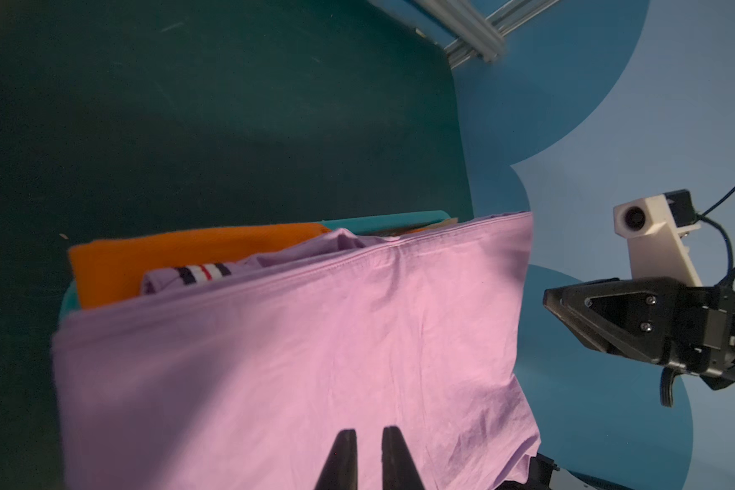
[request] How far must the arm move sideways so the gripper is aligned with the orange cloth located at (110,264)?
[reply] Left 109 millimeters.
[request] Forward distance along the approach axis, fingertips to the orange cloth?
[reply] About 42 millimeters.
[request] Based on the wrist camera, what up or down move of the end effector aligns it with the orange cloth?
[reply] Up 34 millimeters.
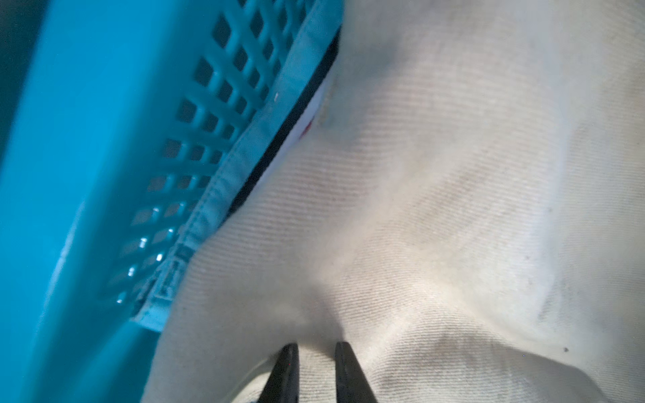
[request] How far must the arm move sideways so the gripper is aligned with the teal basket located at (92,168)?
[reply] Left 50 millimeters.
[request] Based on the wrist camera, what up or down move of the end effector aligns it with the teal basket?
[reply] Up 73 millimeters.
